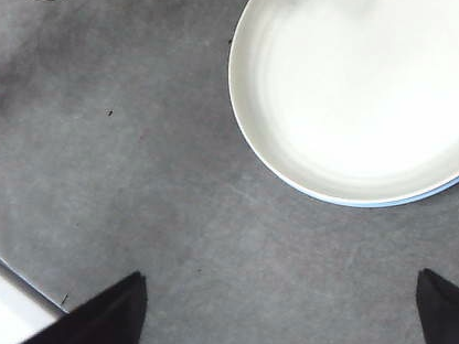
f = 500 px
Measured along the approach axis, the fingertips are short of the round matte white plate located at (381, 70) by 26.0 centimetres.
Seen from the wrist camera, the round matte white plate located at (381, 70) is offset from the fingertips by 7.2 centimetres right.
